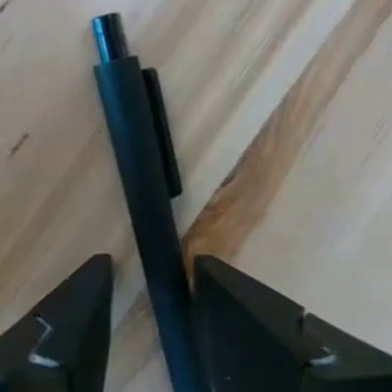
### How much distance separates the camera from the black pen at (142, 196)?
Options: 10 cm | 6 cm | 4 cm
10 cm

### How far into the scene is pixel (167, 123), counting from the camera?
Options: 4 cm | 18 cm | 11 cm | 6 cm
11 cm

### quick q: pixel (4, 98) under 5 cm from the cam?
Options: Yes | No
No

